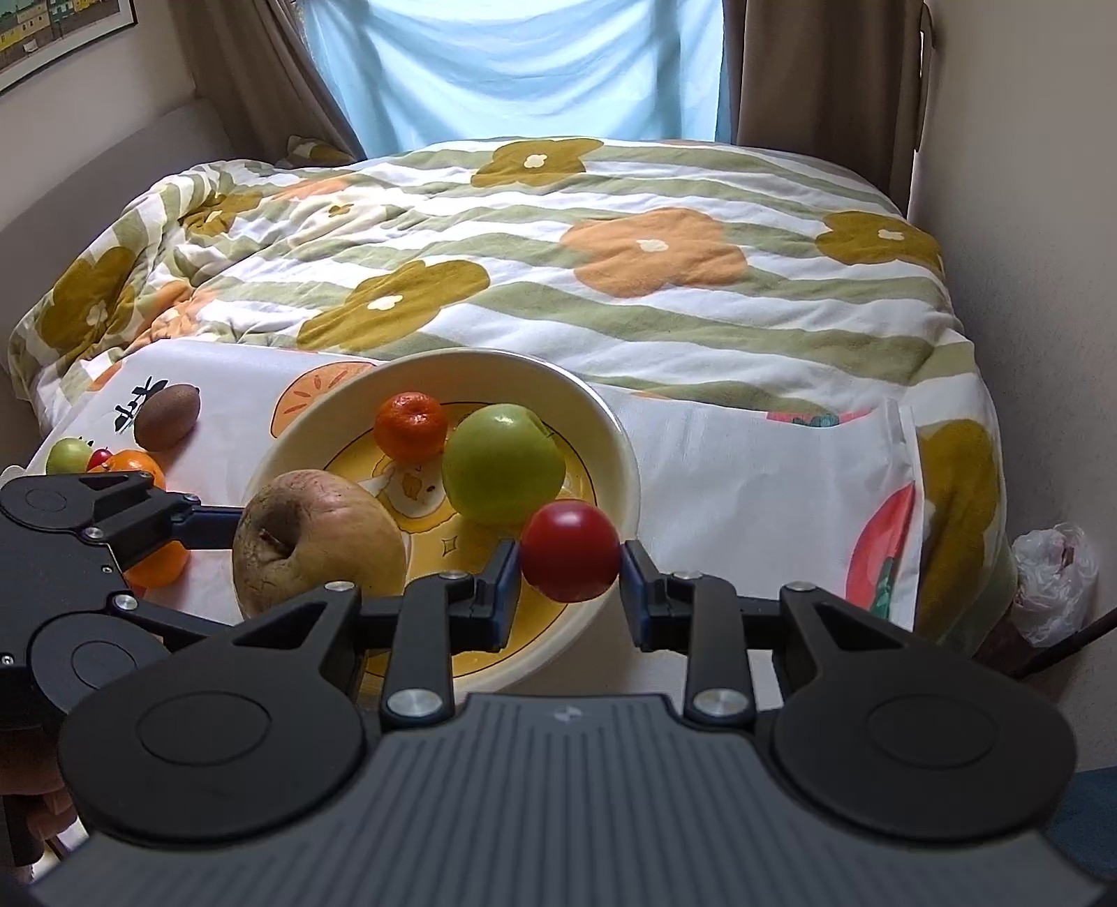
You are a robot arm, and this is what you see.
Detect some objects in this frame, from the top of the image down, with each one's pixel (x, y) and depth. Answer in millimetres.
- brown curtain: [250, 58], 1168 mm
- brown curtain: [842, 82], 922 mm
- floral striped blanket: [727, 276], 690 mm
- brown kiwi: [169, 414], 304 mm
- orange fruit: [410, 428], 255 mm
- yellow plate: [333, 433], 278 mm
- orange fruit: [125, 460], 250 mm
- green apple: [501, 464], 213 mm
- orange fruit: [160, 568], 219 mm

